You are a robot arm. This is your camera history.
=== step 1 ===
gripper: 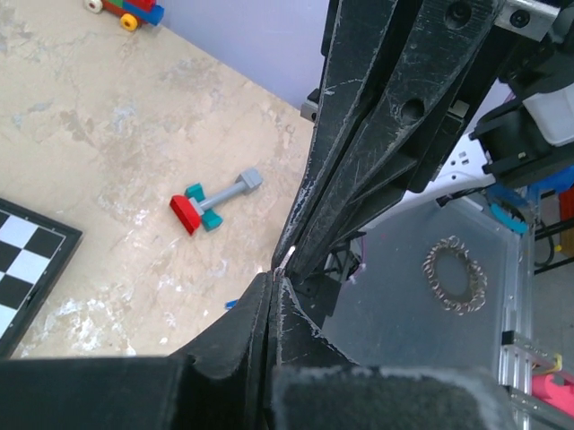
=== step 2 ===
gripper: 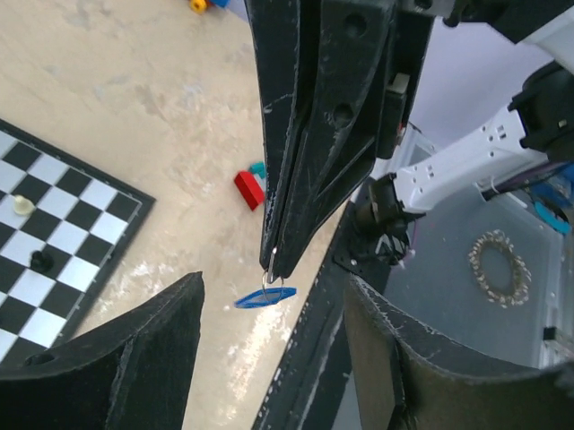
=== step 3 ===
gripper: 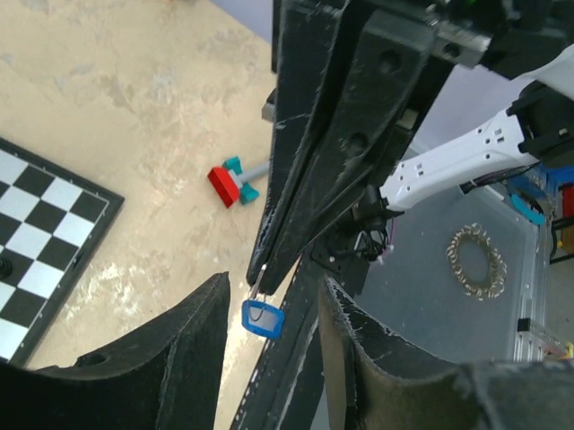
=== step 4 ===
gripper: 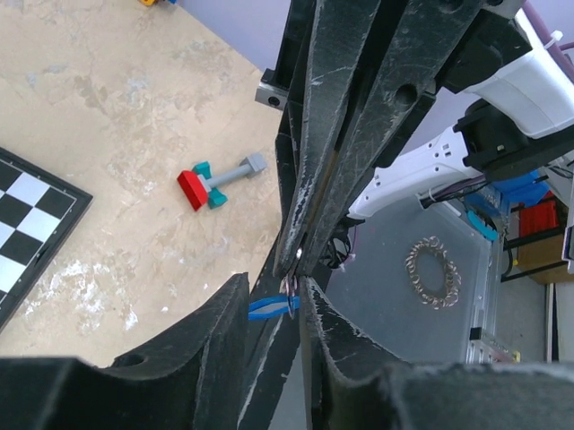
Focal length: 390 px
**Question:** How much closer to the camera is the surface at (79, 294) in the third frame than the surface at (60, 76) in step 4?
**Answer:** 0.105 m

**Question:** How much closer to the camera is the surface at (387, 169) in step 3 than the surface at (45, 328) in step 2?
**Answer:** 0.265 m

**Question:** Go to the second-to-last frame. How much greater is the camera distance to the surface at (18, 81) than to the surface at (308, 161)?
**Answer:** 0.389 m

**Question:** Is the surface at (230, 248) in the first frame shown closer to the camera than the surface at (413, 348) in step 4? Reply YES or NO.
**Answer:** YES

